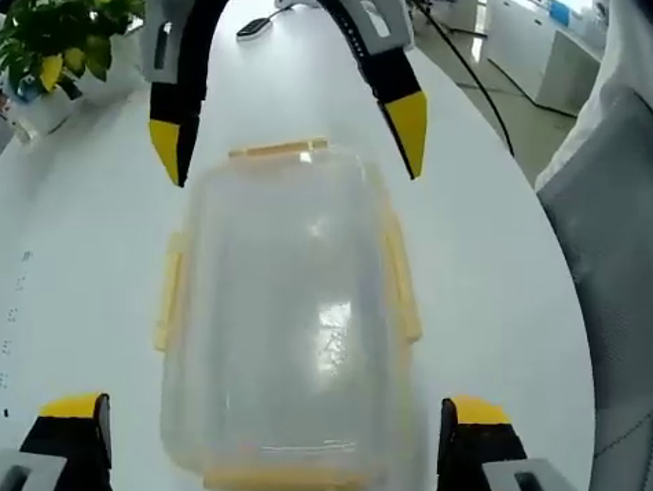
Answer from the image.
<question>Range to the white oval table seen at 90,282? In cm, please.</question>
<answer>approximately 20.4 centimeters</answer>
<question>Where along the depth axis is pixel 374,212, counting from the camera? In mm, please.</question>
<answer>approximately 229 millimeters</answer>
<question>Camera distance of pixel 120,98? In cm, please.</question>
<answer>approximately 39.7 centimeters</answer>
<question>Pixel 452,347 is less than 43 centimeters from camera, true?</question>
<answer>yep</answer>
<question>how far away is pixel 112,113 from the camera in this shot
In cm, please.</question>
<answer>approximately 36.8 centimeters</answer>
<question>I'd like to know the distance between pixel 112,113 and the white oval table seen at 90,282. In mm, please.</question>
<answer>approximately 351 millimeters</answer>
